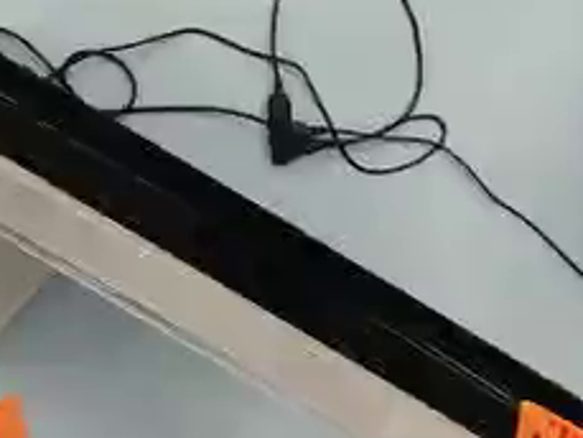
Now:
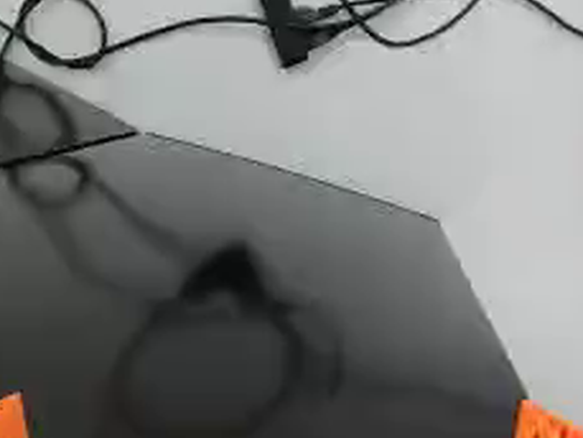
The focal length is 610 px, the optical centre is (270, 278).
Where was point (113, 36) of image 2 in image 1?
[140, 101]
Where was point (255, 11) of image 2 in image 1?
[262, 115]
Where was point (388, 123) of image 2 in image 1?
[344, 228]
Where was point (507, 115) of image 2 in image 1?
[436, 246]
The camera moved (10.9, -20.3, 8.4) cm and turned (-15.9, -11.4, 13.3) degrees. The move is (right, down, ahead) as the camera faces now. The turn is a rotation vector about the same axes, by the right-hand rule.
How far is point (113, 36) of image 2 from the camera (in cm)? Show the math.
Match in image 1: (140, 101)
Lens distortion: small
With the camera's turn undone = (140, 101) rotated by (15.9, 11.4, -13.3) degrees = (194, -68)
Parallax in y = -68 - 36 = -104 px
Pixels from centre = -68 - 278 = -346 px
Depth = (focal length * move down - pixels from centre * move ahead) / parallax = (610 * (-20.3) - (-346) * 8.4) / (-104) = (-12383 - (-2906.4)) / (-104) = -9476.6 / (-104) = 91.1 cm
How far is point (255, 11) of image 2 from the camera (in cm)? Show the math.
Match in image 1: (262, 115)
Lens distortion: small
With the camera's turn undone = (262, 115) rotated by (15.9, 11.4, -13.3) degrees = (327, -96)
Parallax in y = -96 - 11 = -107 px
Pixels from centre = -96 - 278 = -374 px
Depth = (focal length * move down - pixels from centre * move ahead) / parallax = (610 * (-20.3) - (-374) * 8.4) / (-107) = (-12383 - (-3141.6)) / (-107) = -9241.4 / (-107) = 86.4 cm
